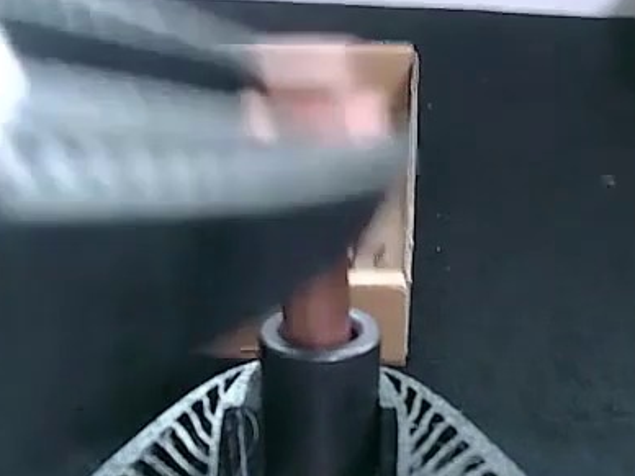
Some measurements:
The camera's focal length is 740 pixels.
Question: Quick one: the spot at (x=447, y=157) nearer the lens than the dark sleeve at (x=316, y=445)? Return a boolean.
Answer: false

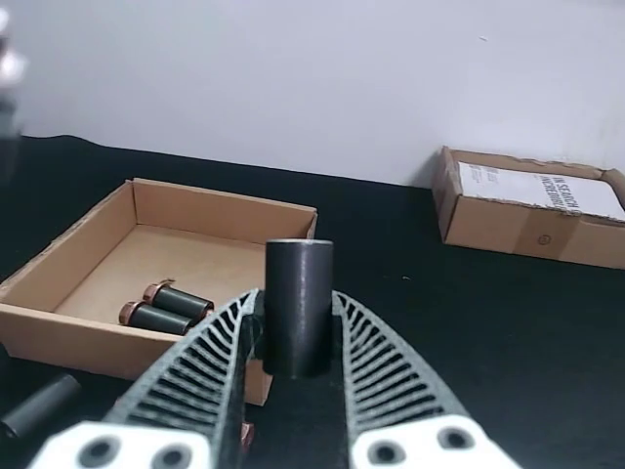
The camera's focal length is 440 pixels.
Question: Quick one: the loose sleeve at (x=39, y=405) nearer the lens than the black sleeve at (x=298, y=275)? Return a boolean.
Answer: false

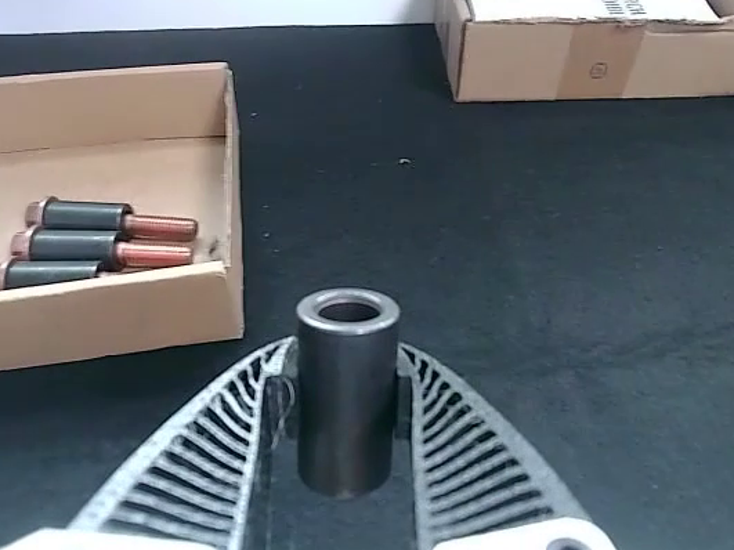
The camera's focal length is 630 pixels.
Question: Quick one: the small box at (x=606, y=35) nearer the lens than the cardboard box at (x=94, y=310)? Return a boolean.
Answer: false

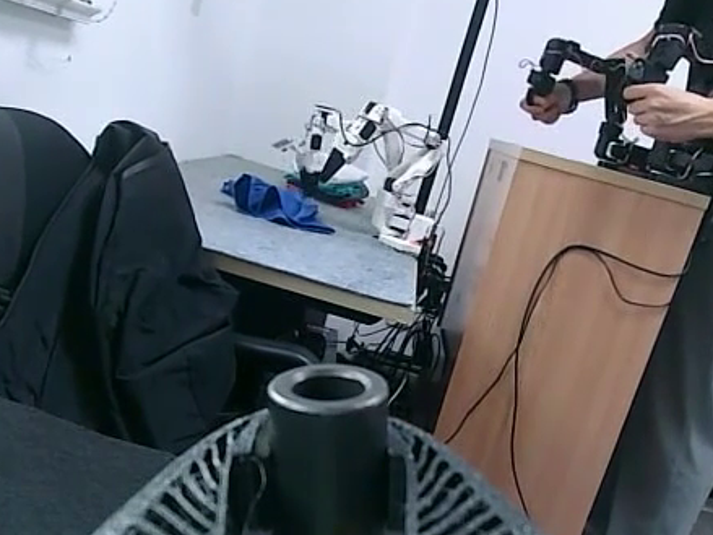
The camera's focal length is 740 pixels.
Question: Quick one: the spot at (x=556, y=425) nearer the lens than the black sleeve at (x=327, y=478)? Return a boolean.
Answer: false

